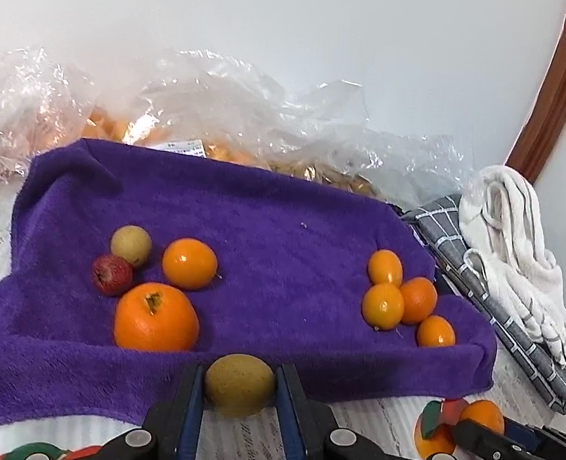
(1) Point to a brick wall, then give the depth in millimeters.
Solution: Not in frame
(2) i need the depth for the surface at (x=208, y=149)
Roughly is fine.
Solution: 325 millimetres
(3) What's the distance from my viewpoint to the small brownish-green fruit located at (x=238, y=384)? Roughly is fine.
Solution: 103 millimetres
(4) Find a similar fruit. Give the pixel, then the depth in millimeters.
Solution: (x=130, y=244), 187 millimetres
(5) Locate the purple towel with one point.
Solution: (x=277, y=236)
